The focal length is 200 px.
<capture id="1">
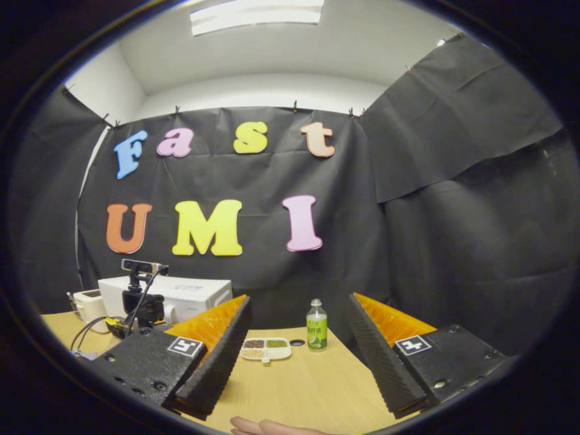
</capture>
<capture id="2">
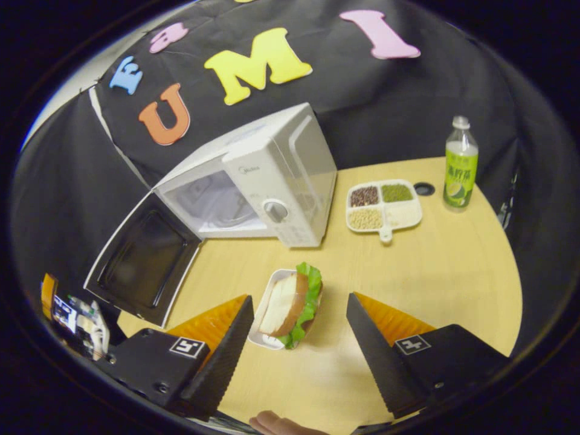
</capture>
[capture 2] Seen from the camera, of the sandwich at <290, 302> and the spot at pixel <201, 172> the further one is the spot at pixel <201, 172>.
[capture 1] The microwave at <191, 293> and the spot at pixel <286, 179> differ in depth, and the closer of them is the microwave at <191, 293>.
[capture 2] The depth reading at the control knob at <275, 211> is 31.4 centimeters.
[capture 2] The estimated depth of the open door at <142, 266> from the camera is 38.7 centimeters.
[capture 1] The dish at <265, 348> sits 48.3 centimeters from the camera.
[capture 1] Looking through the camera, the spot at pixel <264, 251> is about 86.5 centimeters away.
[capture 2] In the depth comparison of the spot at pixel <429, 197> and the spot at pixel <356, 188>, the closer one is the spot at pixel <429, 197>.
